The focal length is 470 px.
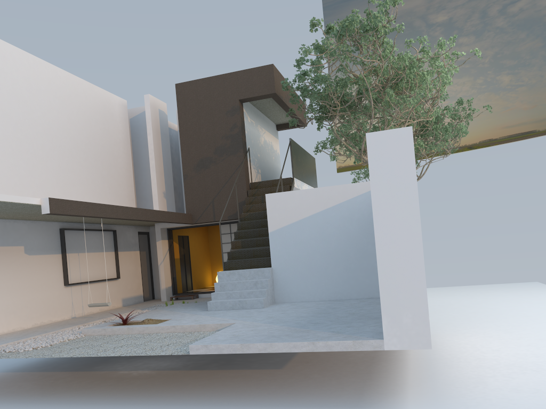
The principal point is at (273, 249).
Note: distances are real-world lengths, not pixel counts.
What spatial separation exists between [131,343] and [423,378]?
4.11 metres

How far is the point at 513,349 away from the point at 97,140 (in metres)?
10.4

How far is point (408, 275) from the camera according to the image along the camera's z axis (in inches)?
197

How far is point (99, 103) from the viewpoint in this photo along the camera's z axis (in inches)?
483

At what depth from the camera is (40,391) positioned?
281 inches

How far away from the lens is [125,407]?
5.95 meters

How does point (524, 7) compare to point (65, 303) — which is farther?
point (524, 7)

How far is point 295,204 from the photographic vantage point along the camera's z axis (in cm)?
947

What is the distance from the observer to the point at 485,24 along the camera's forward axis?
19984mm

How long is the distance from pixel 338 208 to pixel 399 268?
4319mm

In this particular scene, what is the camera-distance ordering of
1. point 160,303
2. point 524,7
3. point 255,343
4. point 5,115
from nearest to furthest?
point 255,343
point 5,115
point 160,303
point 524,7

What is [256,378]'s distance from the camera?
22.2 ft

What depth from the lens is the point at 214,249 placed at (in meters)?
16.1

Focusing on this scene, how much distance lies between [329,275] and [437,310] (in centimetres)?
401

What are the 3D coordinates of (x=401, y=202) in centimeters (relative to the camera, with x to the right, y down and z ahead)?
(137, -50, 500)

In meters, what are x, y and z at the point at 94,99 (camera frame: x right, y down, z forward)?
(-4.58, -3.83, 12.09)

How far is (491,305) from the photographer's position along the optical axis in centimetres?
1179

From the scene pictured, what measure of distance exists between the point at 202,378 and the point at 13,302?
4584 millimetres

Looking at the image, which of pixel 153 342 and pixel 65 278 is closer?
pixel 153 342

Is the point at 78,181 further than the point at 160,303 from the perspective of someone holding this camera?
No

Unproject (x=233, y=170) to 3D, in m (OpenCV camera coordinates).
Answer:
(-1.02, -2.02, 12.12)

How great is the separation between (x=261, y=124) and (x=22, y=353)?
366 inches

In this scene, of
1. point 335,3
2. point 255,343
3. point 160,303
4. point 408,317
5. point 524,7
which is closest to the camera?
point 408,317
